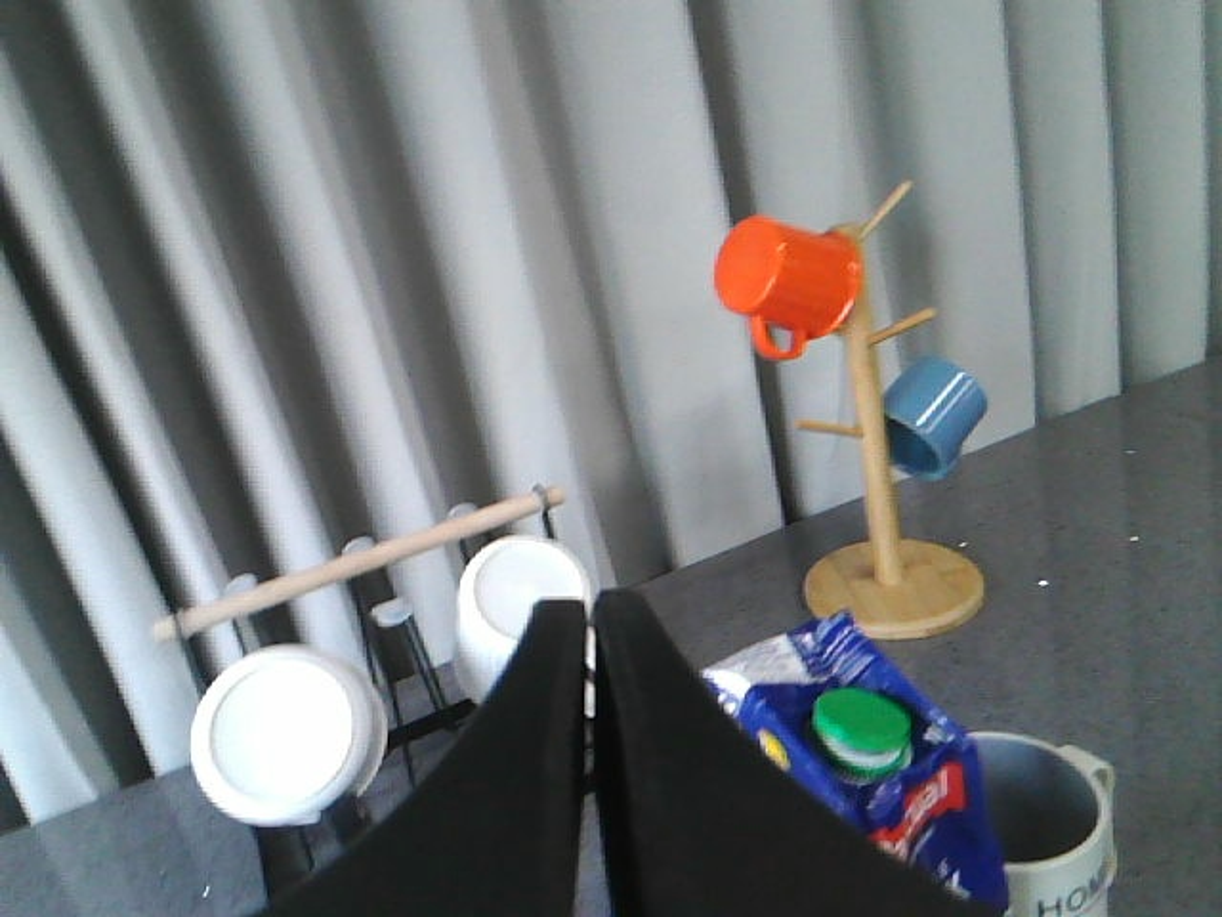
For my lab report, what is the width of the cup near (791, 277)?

Approximately 3.3 inches.

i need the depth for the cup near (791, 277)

Approximately 22.9 inches.

